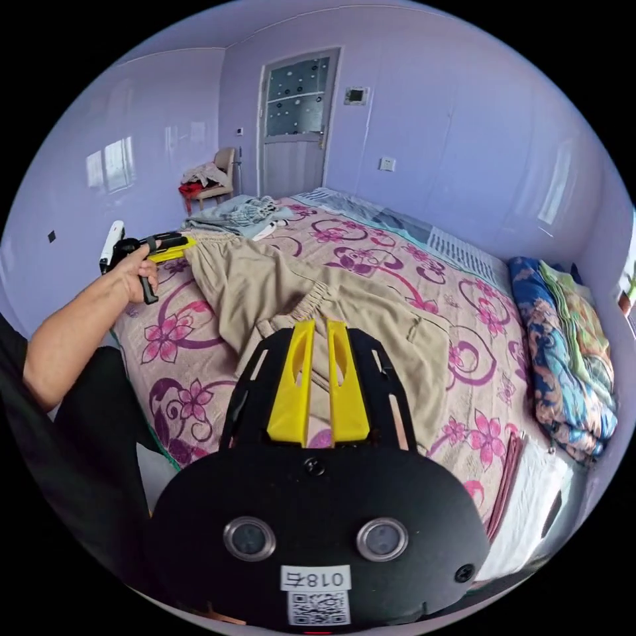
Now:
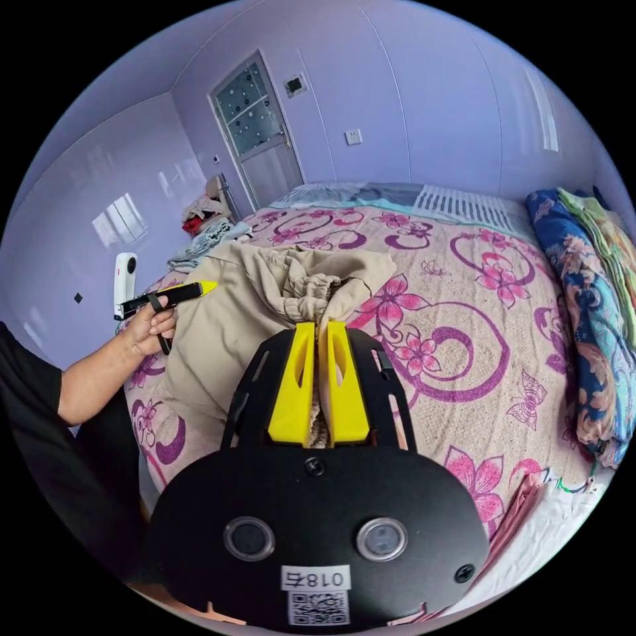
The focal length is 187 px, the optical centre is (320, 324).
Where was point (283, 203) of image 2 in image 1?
[308, 200]
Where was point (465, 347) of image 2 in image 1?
[474, 355]
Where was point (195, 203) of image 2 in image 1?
[201, 167]
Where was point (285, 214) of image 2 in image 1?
[316, 213]
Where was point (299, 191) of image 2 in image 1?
[320, 193]
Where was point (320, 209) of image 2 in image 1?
[350, 220]
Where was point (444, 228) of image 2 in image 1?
[453, 271]
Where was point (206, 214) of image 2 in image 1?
[209, 182]
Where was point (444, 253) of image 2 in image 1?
[456, 291]
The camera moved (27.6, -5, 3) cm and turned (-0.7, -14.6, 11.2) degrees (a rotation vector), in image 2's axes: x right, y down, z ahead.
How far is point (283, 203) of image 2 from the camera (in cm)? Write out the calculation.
In image 1: (308, 200)
Lens distortion: too large to triangulate
Depth by eye ≈ 106.3 cm
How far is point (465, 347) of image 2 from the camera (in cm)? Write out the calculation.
In image 1: (474, 355)
Lens distortion: too large to triangulate
Depth by eye ≈ 25.5 cm
